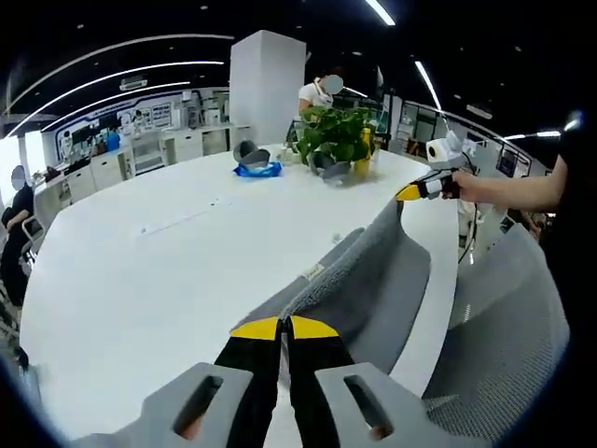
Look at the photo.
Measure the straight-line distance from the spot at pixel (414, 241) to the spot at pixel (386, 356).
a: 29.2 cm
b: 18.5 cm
a

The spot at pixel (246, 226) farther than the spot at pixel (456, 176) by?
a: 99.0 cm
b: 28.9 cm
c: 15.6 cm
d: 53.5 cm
c

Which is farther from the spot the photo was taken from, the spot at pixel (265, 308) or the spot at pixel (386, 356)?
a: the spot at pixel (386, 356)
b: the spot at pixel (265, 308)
b

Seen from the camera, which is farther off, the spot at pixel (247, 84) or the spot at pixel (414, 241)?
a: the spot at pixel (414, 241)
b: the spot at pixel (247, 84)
b

